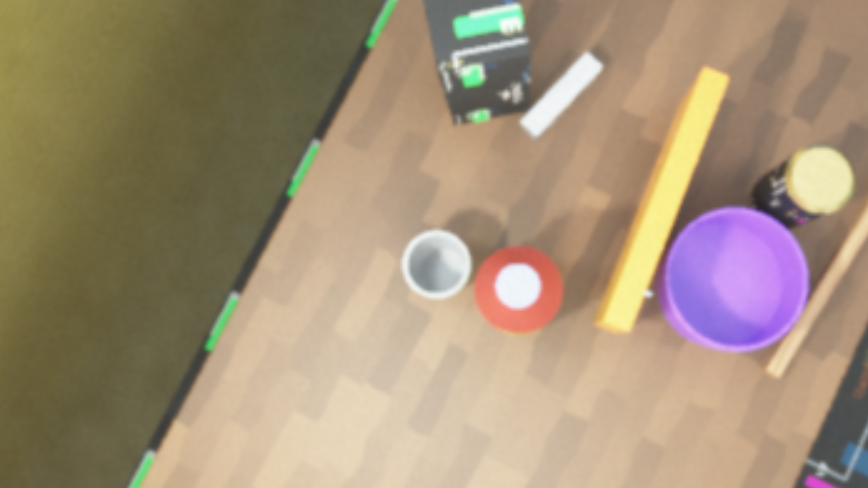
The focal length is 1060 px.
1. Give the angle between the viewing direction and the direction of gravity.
About 7°
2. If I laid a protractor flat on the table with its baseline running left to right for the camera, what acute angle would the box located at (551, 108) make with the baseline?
About 46°
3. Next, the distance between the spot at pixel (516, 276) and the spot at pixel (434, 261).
About 189mm
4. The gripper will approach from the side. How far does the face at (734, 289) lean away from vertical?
About 90°
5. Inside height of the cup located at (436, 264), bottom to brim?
About 75mm
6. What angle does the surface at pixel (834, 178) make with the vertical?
About 90°
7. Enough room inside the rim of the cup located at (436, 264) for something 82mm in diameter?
No
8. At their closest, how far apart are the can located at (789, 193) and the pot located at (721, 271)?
About 8mm
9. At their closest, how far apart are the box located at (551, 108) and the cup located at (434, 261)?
About 117mm
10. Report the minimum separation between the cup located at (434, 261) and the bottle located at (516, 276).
About 10mm
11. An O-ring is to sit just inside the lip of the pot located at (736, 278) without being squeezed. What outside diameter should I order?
About 109mm
